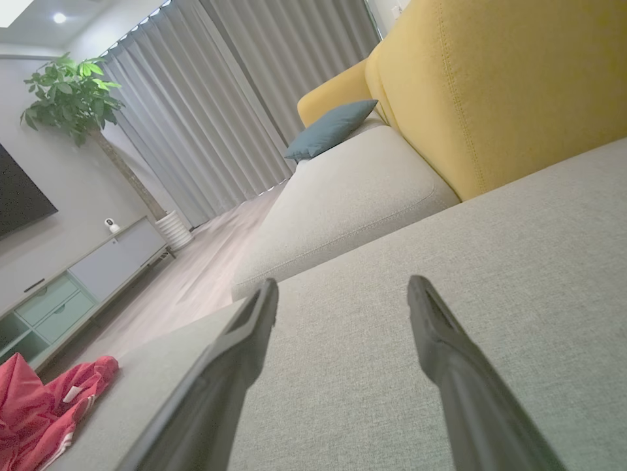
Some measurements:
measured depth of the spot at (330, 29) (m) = 3.38
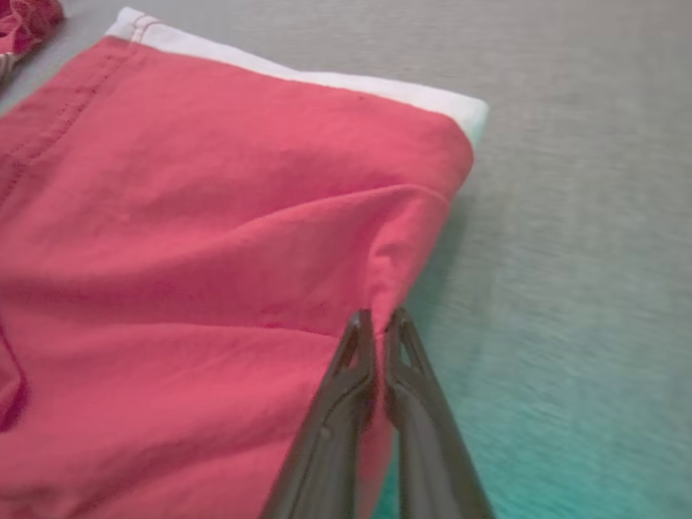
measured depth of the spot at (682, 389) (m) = 0.10
